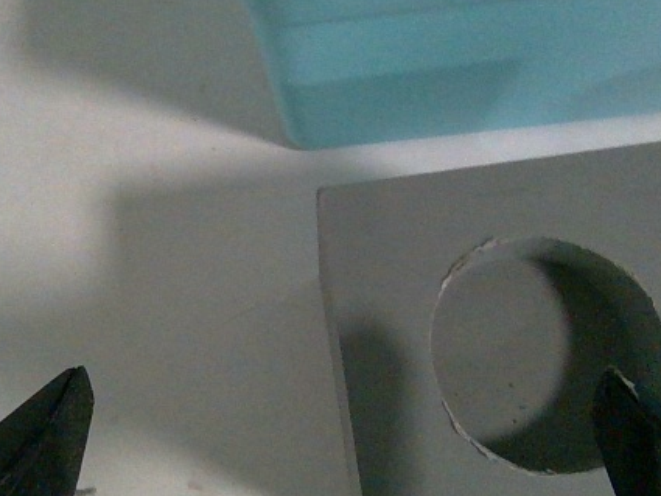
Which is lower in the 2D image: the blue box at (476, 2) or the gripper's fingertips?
the gripper's fingertips
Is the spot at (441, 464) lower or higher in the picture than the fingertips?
lower
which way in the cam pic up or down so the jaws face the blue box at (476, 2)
up
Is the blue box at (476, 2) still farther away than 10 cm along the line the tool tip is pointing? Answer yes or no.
no
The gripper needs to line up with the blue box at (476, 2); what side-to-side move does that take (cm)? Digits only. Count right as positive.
+4.0
